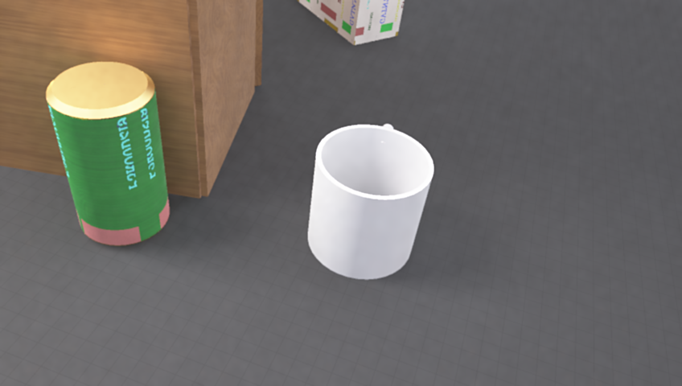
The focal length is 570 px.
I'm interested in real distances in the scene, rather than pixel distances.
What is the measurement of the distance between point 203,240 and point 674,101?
0.590 meters

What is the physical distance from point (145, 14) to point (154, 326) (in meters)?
0.206

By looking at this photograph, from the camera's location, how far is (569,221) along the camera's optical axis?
0.508m

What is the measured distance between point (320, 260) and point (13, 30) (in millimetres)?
270

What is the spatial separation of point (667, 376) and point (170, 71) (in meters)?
0.406

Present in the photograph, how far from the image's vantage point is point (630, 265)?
475mm

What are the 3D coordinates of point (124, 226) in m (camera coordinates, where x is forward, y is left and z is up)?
(0.412, 0.156, -0.024)

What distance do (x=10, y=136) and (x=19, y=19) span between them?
11.0cm

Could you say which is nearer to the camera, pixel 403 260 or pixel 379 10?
pixel 403 260

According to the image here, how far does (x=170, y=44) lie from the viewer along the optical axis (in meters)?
0.386

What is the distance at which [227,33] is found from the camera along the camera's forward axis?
1.496ft

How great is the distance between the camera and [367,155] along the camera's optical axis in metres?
0.456

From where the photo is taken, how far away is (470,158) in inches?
22.11

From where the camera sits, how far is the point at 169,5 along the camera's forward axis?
36.8cm

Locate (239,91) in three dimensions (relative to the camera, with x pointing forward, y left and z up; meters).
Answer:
(0.534, 0.095, 0.095)

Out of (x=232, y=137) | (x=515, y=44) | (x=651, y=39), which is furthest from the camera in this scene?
(x=651, y=39)

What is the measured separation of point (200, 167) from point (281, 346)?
0.163m

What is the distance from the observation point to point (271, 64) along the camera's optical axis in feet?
2.144

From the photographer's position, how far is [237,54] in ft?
1.651

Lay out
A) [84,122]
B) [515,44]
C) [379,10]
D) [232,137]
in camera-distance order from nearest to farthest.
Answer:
1. [84,122]
2. [232,137]
3. [379,10]
4. [515,44]

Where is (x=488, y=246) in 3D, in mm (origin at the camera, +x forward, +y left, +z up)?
(473, -122, -44)

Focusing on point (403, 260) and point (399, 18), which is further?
point (399, 18)

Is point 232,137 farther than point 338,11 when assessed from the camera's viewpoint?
No
